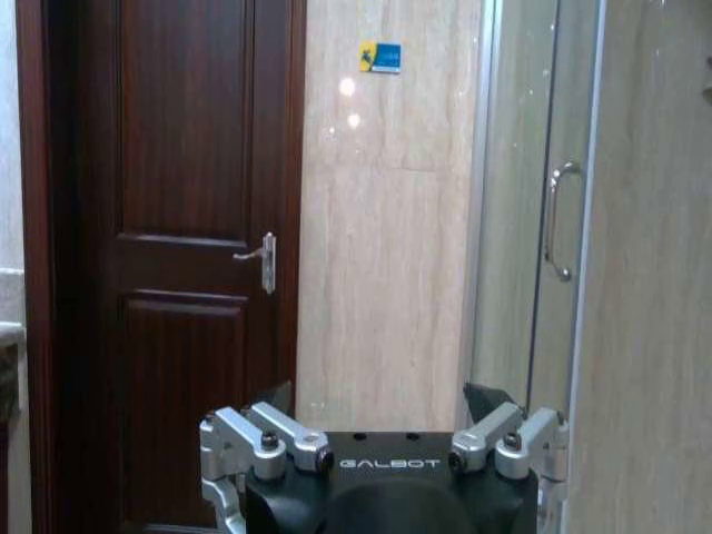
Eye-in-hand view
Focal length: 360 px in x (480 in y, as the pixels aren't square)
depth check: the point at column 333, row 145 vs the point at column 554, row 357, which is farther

point at column 333, row 145

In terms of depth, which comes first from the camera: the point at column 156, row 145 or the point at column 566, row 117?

point at column 566, row 117

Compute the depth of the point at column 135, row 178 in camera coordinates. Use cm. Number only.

119

